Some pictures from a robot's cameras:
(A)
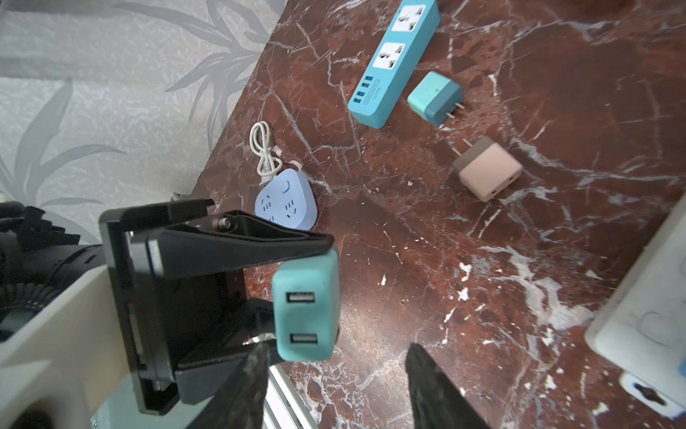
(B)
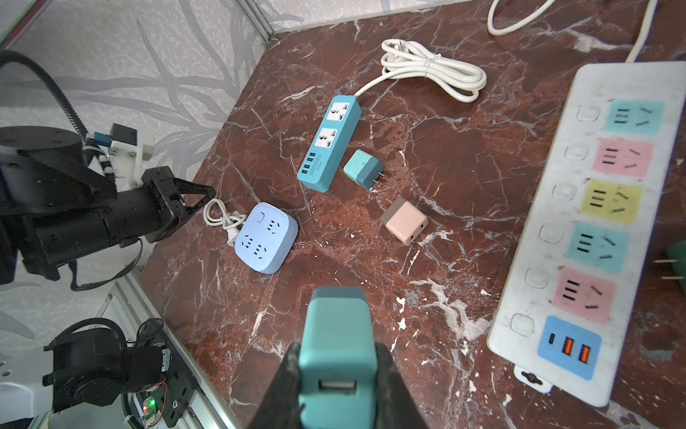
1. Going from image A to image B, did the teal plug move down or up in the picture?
down
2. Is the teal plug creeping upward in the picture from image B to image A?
yes
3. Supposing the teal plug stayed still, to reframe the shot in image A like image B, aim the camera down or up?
up
